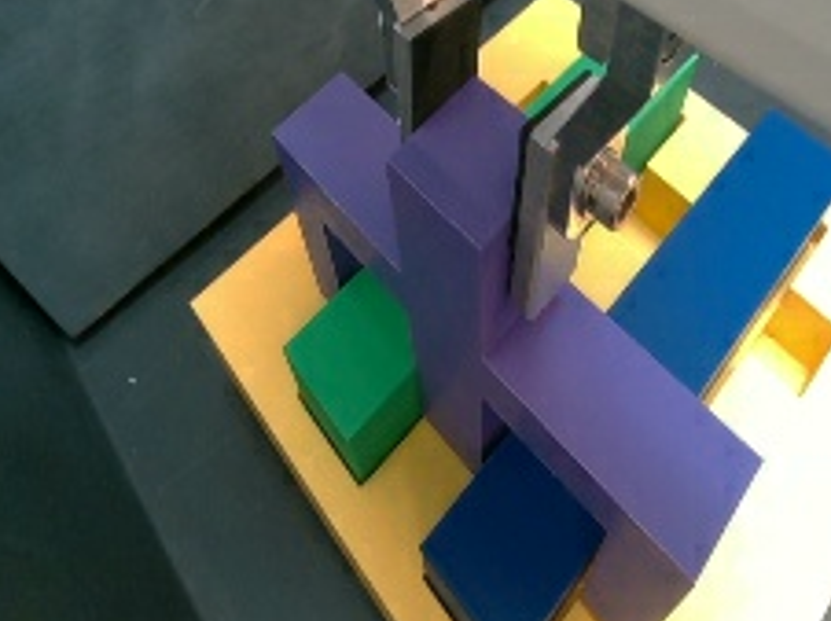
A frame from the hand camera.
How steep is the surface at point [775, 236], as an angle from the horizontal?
1°
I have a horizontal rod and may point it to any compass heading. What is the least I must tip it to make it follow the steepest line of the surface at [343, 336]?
3°
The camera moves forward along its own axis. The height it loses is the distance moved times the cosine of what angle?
35°
